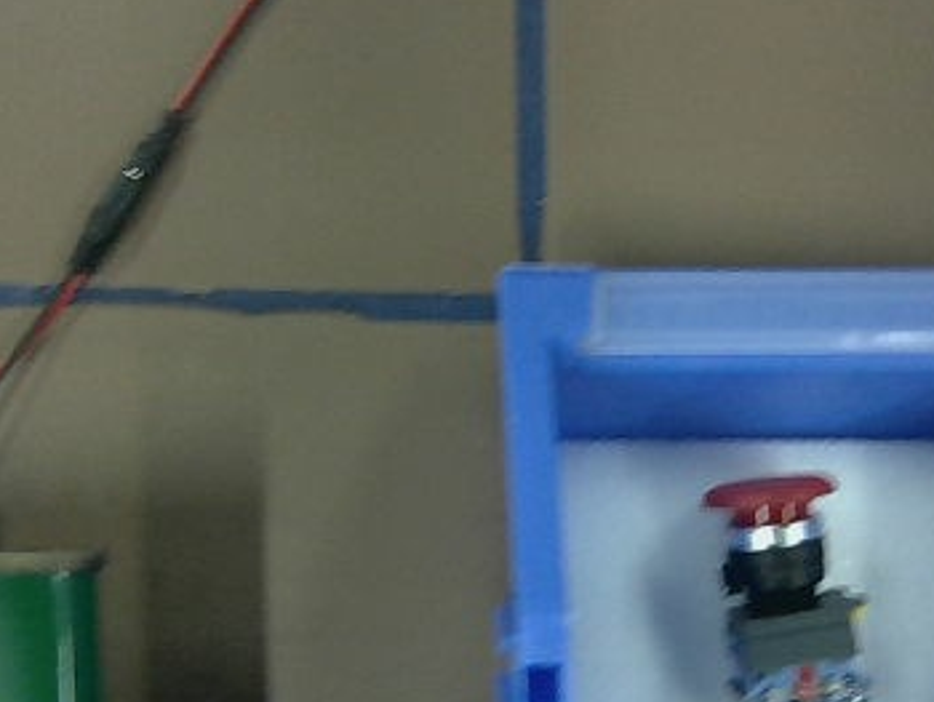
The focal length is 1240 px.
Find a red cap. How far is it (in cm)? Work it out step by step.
Position in the image: (756, 503)
Edge pixels: (705, 506), (817, 497)
Span in the image = sqrt((817 - 705)^2 + (506 - 497)^2) = 112 px
True span ≈ 3.2 cm
Distance from the camera = focal length * true span / span in the image = 1240 * 3.2 / 112 = 35.4 cm
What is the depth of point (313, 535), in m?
0.409
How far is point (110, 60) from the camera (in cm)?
40.6
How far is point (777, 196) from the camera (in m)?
0.412
